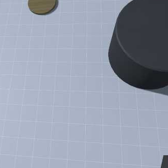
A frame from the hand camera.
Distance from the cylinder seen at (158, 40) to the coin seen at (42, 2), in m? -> About 0.098 m.
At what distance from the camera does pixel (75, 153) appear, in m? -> Around 0.128 m.
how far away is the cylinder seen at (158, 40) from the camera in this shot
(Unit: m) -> Maybe 0.114 m.
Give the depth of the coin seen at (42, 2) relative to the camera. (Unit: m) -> The coin seen at (42, 2) sits about 0.160 m away.
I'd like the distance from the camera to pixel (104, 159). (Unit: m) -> 0.127 m, roughly.
